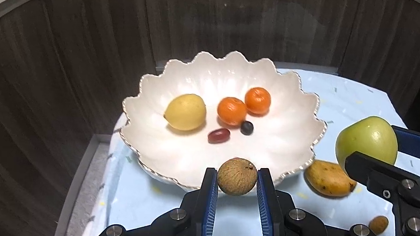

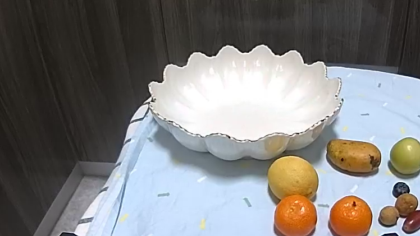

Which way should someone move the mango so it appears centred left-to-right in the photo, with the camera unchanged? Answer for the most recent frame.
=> left
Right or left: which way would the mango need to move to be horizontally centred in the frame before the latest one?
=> left
